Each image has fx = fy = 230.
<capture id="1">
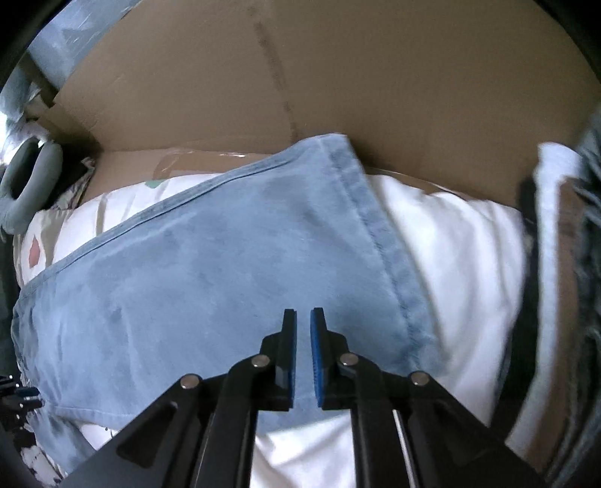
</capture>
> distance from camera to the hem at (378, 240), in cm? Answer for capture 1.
Approximately 17.6 centimeters.
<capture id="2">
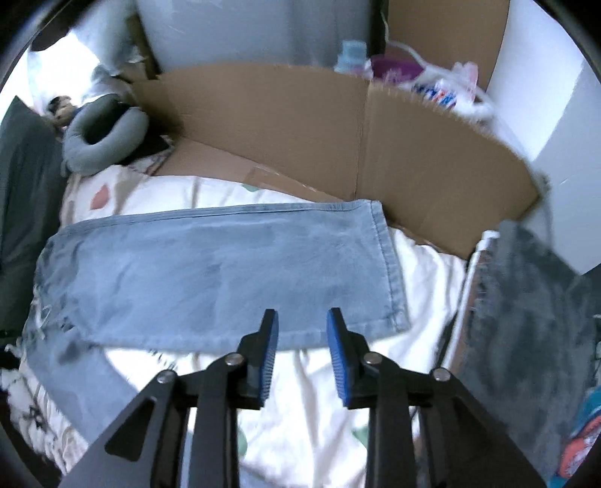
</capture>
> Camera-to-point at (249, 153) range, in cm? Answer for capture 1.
Around 25.7 centimeters.
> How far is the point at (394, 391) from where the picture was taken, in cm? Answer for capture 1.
Estimated at 6.7 centimeters.
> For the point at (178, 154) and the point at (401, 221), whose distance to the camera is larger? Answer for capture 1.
The point at (178, 154), by depth.
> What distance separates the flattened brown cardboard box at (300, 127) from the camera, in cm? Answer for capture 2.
Estimated at 32.5 centimeters.
